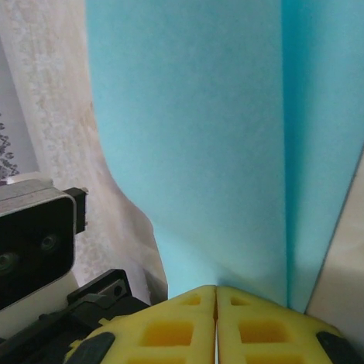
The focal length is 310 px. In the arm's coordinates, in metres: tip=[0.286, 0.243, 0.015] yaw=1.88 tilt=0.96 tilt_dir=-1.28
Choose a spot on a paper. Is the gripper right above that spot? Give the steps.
Paper: at (201, 112)
Spot straight below the gripper: (234, 291)
Offset right in the picture ≈ -0.002 m
Offset up in the picture ≈ 0.057 m
Picture right, in the arm's axes = (cos(yaw), sin(yaw)) = (cos(1.88), sin(1.88)) = (-0.304, 0.953)
Picture up, in the arm's axes = (-sin(yaw), cos(yaw)) = (-0.953, -0.304)
Move = offset right · picture right + offset up · picture up = -0.002 · (-0.304, 0.953) + 0.057 · (-0.953, -0.304) = (-0.054, -0.019) m
Target = tip + move = (0.286, 0.243) + (-0.054, -0.019) = (0.232, 0.224) m
Distance to move = √((-0.054)² + (-0.019)²) = 0.057 m
Lined up (within 0.02 m)? 0.057 ≥ 0.02, so no
